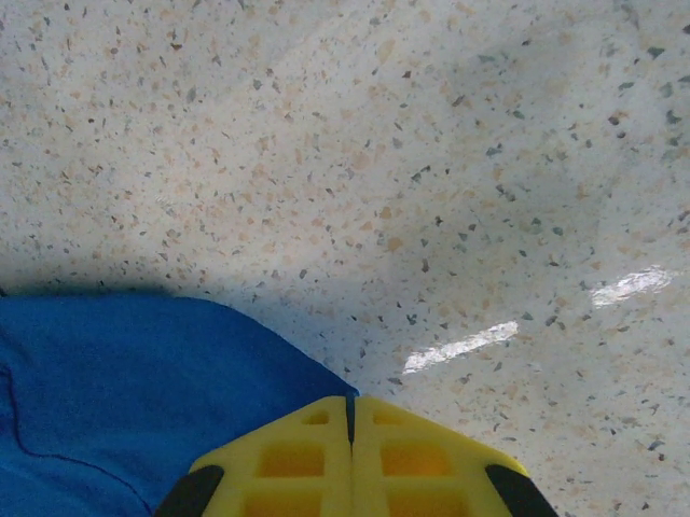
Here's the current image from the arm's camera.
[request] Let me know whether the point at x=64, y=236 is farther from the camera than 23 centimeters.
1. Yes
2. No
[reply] 2
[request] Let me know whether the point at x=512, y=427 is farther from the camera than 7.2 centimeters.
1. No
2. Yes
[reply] 2
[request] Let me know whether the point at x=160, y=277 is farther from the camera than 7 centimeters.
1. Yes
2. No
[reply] 1
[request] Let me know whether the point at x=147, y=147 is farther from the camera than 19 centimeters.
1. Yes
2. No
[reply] 2
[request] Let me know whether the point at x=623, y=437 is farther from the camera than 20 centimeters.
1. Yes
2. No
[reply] 2
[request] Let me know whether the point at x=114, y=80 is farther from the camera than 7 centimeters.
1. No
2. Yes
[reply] 2
